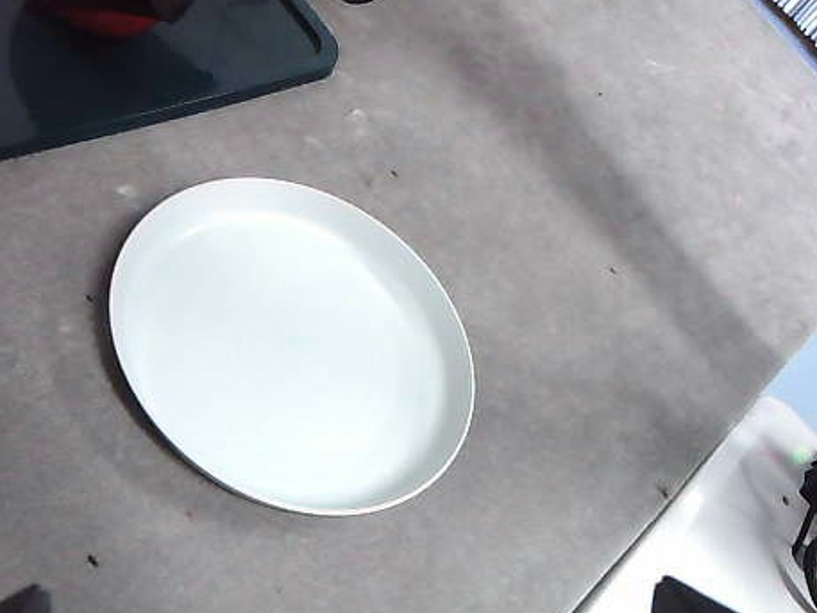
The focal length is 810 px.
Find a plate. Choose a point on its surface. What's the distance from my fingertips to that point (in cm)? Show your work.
Where the fingertips would meet: at (361, 603), depth ≈ 12.3 cm
Plate: at (292, 345), depth ≈ 40.4 cm
Forward = object depth − fingertip depth = 40.4 − 12.3 = 28.1 cm
Right of the fingertips ≈ -3.2 cm
Down from the fingertips ≈ -6.1 cm
Distance = √(forward² + right² + down²) = √(28.1² + (-3.2)² + (-6.1)²) = 28.9 cm
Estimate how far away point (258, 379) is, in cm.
38.7
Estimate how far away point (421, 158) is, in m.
0.523
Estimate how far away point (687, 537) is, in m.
0.469
